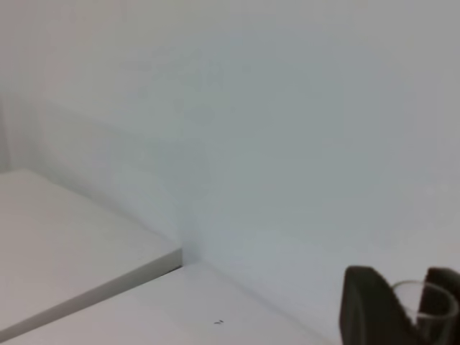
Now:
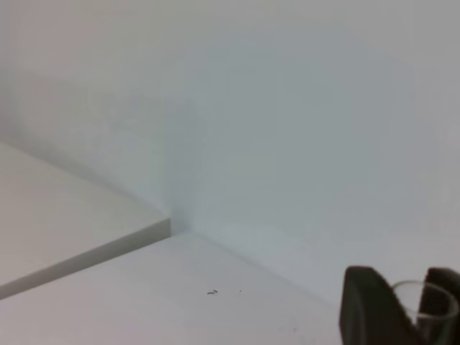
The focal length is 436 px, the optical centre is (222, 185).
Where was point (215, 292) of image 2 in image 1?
[221, 322]
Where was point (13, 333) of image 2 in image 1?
out of view
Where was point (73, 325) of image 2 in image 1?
out of view
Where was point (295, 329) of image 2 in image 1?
out of view
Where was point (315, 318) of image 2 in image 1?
out of view
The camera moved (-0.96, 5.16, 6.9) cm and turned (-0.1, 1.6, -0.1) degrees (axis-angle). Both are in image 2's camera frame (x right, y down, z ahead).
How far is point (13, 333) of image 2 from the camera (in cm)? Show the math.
Match in image 1: out of view, so can't triangulate
Estimated depth ≈ 39.8 cm
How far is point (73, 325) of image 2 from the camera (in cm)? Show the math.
Match in image 1: out of view, so can't triangulate
Estimated depth ≈ 41.3 cm
